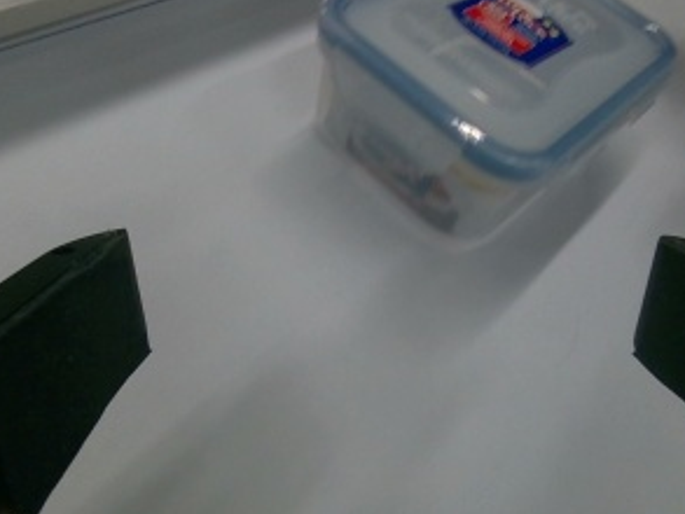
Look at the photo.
point (618, 38) distance to camera: 17.9 cm
spatial distance point (75, 398) to point (602, 295): 17.4 cm
depth diff point (569, 216) - point (305, 265): 3.7 cm
point (602, 295) depth estimate: 18.4 cm
point (75, 398) distance from viewpoint: 7.3 cm
camera range to point (478, 230): 17.7 cm
Distance (point (618, 38), point (569, 216)): 6.7 cm
